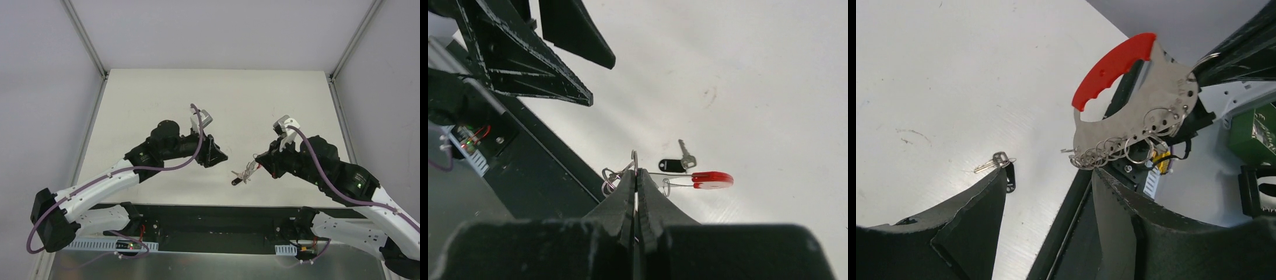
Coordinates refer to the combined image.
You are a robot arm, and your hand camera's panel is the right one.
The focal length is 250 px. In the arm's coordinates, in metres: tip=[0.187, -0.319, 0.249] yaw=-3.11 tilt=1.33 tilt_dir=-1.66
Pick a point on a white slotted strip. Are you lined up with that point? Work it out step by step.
White slotted strip: pixel (1153, 177)
Where the gripper would land if lowered straight down: (978, 219)
Gap right in the image ≈ 0.330 m
Gap up in the image ≈ 0.100 m
Image right, in the arm's axes = (cos(yaw), sin(yaw)) = (cos(-3.11), sin(-3.11)) = (-1.000, -0.032)
Image up, in the arm's axes = (-sin(yaw), cos(yaw)) = (0.032, -1.000)
Move = gap right × image right + gap up × image up = 0.330 × (-1.000, -0.032) + 0.100 × (0.032, -1.000) = (-0.327, -0.111) m
Target = tip + move = (0.187, -0.319) + (-0.327, -0.111) = (-0.140, -0.430) m
Distance to move = √((-0.327)² + (-0.111)²) = 0.345 m
Lined up (within 0.02 m)? 0.345 ≥ 0.02, so no
